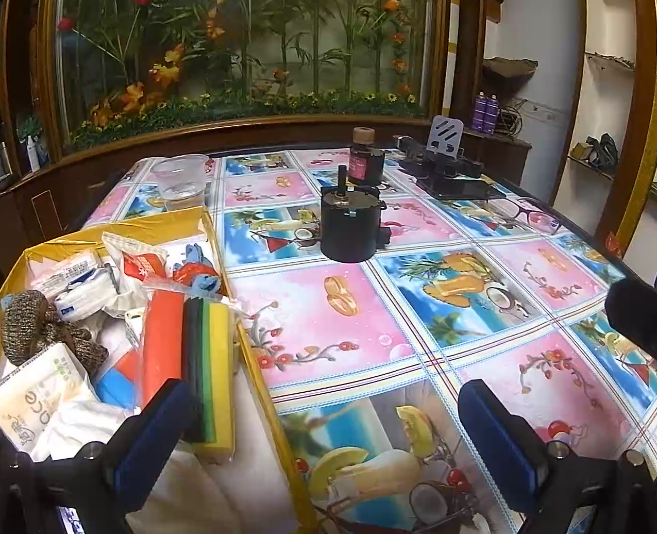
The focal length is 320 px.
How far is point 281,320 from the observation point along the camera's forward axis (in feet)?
0.799

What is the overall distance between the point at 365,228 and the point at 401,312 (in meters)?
0.088

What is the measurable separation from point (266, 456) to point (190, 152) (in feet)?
4.291

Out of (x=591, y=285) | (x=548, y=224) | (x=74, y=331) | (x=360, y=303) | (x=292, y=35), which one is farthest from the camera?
(x=292, y=35)

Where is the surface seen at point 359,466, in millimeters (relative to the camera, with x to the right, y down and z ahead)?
(18, 109, 149)

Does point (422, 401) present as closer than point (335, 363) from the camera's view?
Yes

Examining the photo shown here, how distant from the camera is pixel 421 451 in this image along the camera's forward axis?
15.6cm

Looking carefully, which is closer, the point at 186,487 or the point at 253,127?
the point at 186,487

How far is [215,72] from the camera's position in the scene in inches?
43.39

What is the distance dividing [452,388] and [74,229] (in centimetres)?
51.4

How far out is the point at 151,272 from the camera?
22.4 centimetres

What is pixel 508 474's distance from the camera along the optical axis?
6.1 centimetres

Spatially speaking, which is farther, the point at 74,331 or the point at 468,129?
the point at 468,129

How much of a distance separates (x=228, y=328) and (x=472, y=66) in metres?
1.805

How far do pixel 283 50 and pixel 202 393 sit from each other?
56.62 inches

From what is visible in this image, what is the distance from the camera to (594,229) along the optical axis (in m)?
1.092

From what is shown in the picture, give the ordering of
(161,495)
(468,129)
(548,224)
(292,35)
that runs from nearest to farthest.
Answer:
(161,495) < (548,224) < (292,35) < (468,129)

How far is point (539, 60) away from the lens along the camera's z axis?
3.912ft

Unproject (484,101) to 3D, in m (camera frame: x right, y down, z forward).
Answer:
(0.796, -0.863, 1.325)

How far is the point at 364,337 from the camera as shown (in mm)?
231

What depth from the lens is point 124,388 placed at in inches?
5.95

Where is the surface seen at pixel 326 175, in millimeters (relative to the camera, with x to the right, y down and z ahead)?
(-3, -158, 533)

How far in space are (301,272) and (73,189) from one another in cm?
139.1
